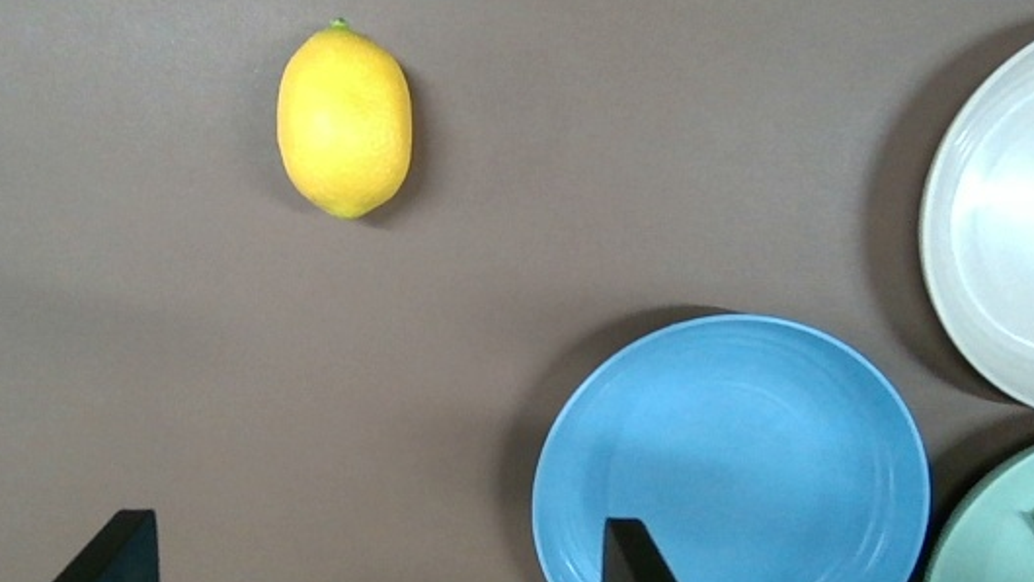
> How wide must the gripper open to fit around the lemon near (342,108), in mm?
Probably around 59 mm.
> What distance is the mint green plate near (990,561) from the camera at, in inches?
About 15.5 in.
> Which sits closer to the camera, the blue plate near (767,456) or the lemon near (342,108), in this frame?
It looks like the lemon is nearer.
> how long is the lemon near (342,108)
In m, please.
About 0.089 m, I think.
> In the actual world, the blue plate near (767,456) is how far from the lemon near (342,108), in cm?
About 28.0 cm, straight-line.
